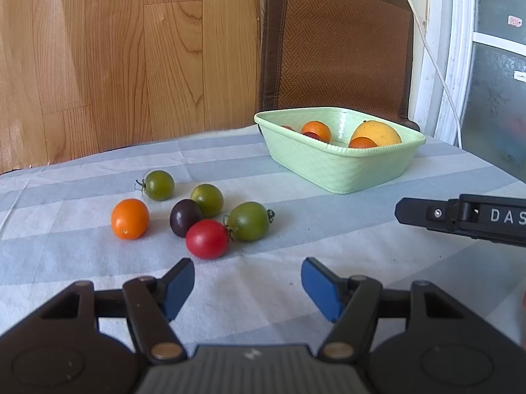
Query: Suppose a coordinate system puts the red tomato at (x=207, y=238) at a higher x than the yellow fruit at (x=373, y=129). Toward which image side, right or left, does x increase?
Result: Left.
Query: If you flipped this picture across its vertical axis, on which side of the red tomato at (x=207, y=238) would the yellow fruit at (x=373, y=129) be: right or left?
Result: Left.
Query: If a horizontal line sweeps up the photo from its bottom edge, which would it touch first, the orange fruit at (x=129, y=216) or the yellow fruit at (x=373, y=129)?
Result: The orange fruit.
